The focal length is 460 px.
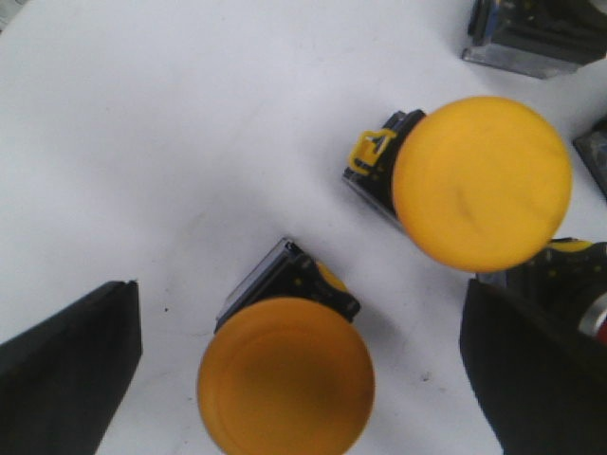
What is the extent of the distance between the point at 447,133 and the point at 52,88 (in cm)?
13.8

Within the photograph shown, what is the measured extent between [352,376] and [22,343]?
62mm

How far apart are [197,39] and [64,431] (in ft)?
0.438

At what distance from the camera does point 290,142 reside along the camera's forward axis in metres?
0.171

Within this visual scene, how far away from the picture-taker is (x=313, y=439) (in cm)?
9.9

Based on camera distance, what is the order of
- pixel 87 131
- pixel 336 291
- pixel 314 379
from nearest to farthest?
pixel 314 379
pixel 336 291
pixel 87 131

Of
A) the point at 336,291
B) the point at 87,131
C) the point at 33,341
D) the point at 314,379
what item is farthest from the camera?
the point at 87,131

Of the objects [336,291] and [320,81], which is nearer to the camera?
[336,291]

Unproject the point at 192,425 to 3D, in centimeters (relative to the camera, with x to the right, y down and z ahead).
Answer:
(-4.2, 8.2, 17.6)

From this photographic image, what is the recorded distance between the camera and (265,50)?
168 millimetres

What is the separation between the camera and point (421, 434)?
18.3cm

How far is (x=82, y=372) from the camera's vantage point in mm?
77

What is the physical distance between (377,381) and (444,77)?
118 millimetres

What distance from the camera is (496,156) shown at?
10.0cm

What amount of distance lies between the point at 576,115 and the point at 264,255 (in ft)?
0.422

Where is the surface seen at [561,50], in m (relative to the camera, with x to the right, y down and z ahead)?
(0.079, -0.048, 0.144)

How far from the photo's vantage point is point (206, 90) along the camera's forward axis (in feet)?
0.550

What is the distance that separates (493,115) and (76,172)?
139mm

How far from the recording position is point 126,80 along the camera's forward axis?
16.6cm

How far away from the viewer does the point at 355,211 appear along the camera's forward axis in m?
0.175

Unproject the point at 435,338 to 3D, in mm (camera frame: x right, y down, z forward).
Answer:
(51, 51, 180)

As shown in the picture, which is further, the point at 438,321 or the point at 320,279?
the point at 438,321

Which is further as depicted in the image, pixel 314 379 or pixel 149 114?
pixel 149 114
